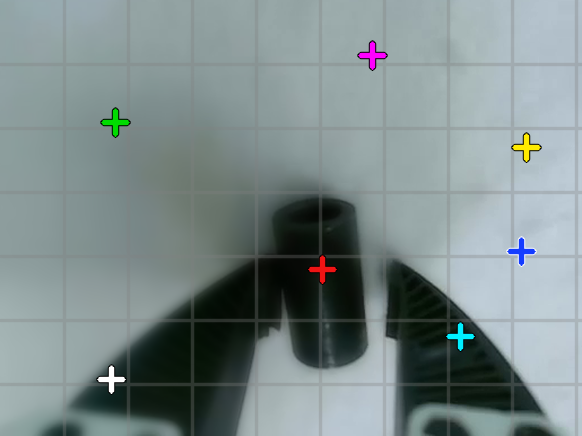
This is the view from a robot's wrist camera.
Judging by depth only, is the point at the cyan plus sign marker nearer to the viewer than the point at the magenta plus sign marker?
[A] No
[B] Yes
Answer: B
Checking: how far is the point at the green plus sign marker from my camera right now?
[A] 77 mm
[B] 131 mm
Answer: B
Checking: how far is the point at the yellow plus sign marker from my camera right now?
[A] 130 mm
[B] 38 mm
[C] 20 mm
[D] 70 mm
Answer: A
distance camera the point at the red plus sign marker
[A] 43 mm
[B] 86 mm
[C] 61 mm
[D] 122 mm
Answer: D
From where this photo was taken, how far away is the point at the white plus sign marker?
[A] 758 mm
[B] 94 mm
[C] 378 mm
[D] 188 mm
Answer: B
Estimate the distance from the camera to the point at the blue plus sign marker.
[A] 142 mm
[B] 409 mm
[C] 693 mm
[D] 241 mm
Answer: A
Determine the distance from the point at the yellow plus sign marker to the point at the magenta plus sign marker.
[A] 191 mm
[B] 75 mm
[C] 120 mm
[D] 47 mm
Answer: D
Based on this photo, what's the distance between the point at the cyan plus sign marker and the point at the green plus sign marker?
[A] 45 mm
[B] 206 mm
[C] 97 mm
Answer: C
